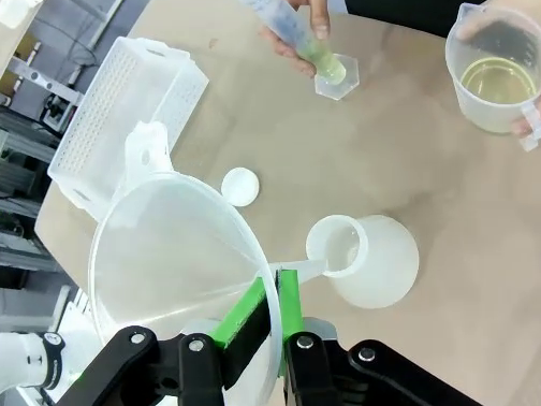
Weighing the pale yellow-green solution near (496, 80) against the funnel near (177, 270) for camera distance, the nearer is the funnel.
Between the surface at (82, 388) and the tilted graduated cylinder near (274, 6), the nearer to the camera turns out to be the surface at (82, 388).
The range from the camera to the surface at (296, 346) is 0.11 m.
